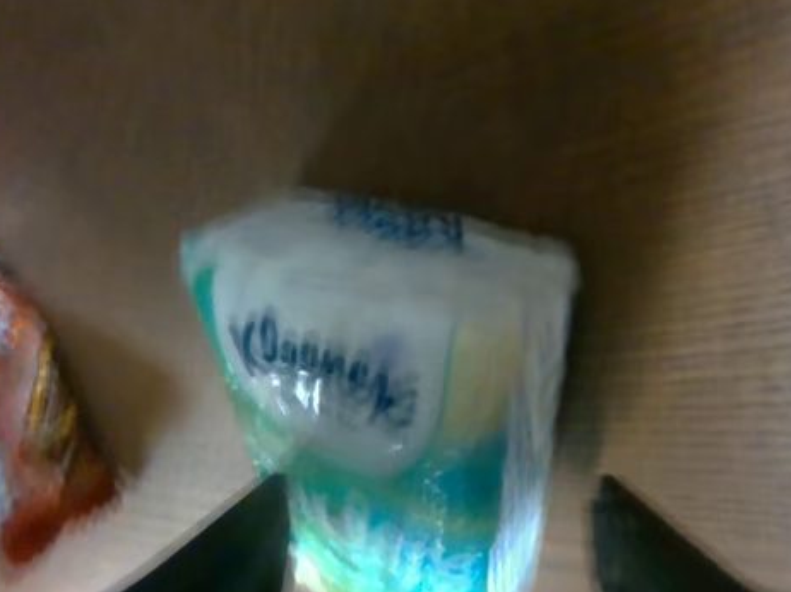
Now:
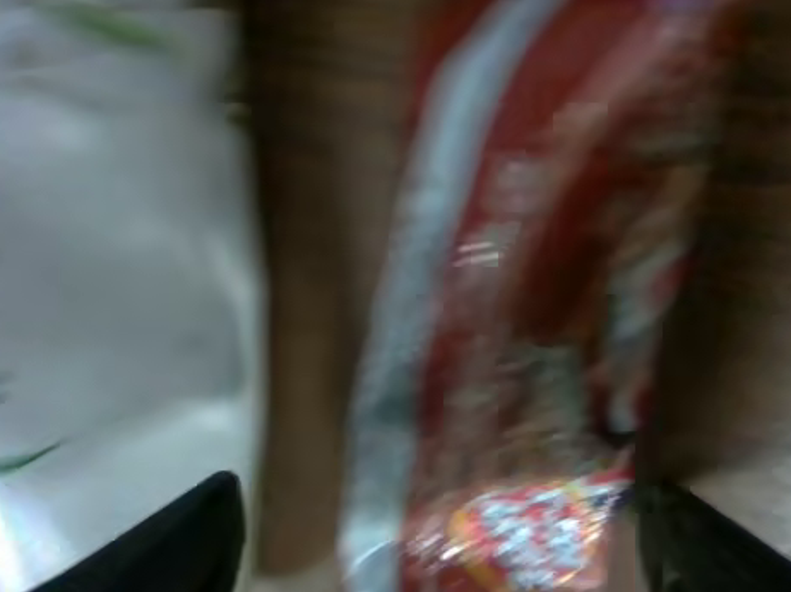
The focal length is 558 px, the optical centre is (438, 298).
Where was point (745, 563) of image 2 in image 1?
on the gripper
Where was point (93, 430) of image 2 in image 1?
out of view
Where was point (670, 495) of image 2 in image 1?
on the gripper
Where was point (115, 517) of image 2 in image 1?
out of view
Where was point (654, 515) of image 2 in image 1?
on the gripper
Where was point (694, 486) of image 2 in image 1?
on the gripper
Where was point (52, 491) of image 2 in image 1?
out of view
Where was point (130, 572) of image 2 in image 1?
on the gripper
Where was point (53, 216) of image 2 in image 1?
out of view
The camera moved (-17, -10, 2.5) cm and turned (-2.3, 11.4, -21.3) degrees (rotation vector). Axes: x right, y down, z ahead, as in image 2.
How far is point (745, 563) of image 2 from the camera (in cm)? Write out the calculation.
In image 1: it moves with the camera, so can't triangulate
Depth ≈ 6.4 cm
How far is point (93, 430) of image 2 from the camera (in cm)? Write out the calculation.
In image 1: out of view, so can't triangulate
Depth ≈ 9.6 cm
